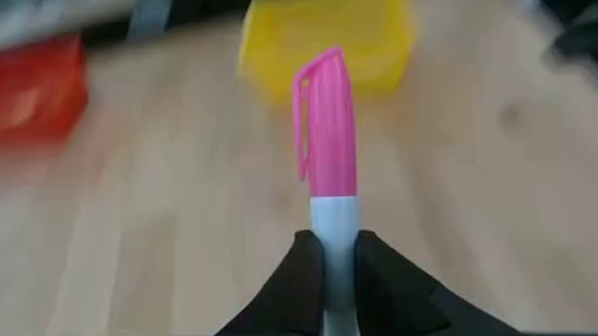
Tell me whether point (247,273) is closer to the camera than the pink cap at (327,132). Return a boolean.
false
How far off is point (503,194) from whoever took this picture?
Approximately 30.1 cm.
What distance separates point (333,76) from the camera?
10.5 cm from the camera.
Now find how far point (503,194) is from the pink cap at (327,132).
Roughly 24.5 cm.
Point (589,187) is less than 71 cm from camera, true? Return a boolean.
true
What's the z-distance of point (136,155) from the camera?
The depth is 39.6 cm.
